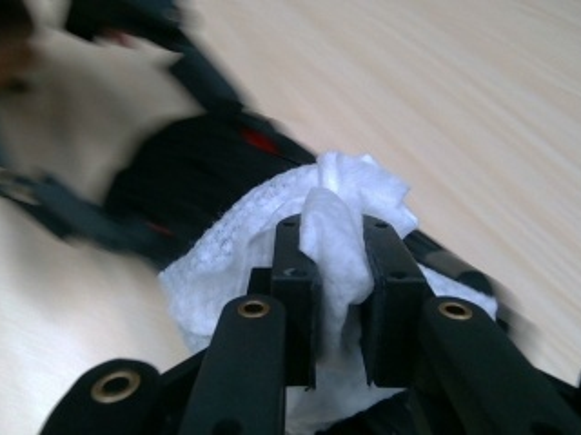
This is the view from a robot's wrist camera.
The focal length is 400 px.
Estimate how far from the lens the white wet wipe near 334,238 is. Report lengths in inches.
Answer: about 3.1 inches
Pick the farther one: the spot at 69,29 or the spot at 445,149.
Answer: the spot at 445,149
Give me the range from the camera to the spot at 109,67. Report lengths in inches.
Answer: about 8.3 inches
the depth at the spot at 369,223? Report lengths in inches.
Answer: about 3.5 inches
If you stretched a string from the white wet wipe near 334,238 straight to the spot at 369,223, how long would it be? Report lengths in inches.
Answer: about 0.6 inches
